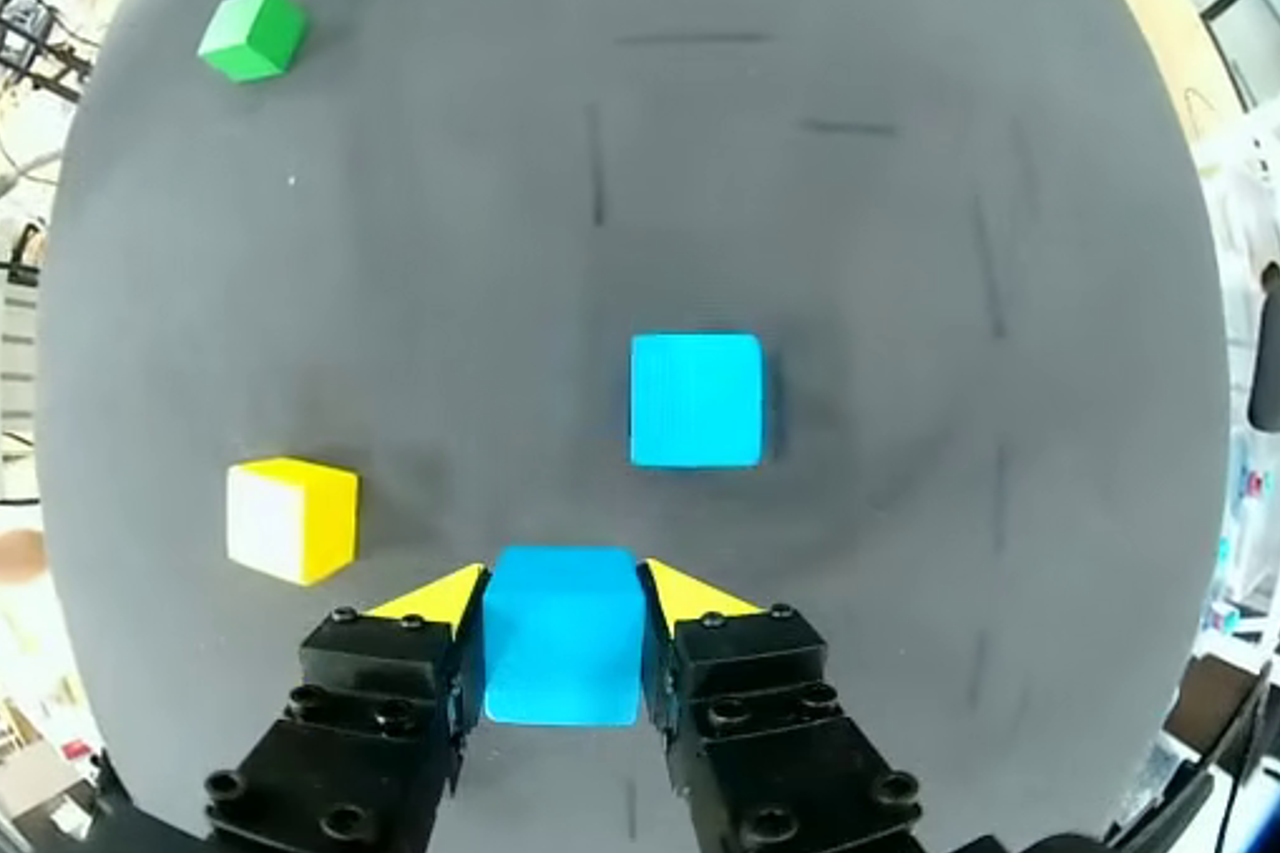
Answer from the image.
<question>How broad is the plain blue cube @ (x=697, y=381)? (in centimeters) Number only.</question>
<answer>3.0</answer>
